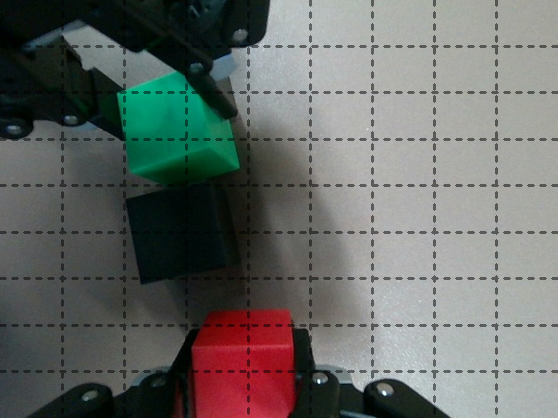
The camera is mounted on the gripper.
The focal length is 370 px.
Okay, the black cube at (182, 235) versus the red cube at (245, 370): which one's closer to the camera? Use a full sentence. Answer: In this photo, of the black cube at (182, 235) and the red cube at (245, 370), the one closer to the camera is the red cube.
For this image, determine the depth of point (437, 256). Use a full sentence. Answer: From the viewpoint of this photo, point (437, 256) is 6.6 inches away.
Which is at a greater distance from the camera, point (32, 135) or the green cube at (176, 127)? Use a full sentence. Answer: In this photo, of point (32, 135) and the green cube at (176, 127), the more distant one is point (32, 135).
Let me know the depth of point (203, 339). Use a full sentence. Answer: Along the camera's viewing axis, point (203, 339) is 5.2 inches out.
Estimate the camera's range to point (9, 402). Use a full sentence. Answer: The range from the camera to point (9, 402) is 6.7 inches.
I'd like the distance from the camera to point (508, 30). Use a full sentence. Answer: The camera's distance to point (508, 30) comes out to 6.8 inches.
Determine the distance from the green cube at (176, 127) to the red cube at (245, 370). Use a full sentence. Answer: A string stretched from the green cube at (176, 127) to the red cube at (245, 370) would measure 3.6 inches.
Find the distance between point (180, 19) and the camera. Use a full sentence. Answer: The camera sees point (180, 19) at a depth of 4.2 inches.
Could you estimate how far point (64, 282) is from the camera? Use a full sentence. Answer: From where the picture was taken, point (64, 282) is about 7.0 inches away.
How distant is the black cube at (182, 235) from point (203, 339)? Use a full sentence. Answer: The segment joining point (203, 339) and the black cube at (182, 235) has a length of 1.6 inches.
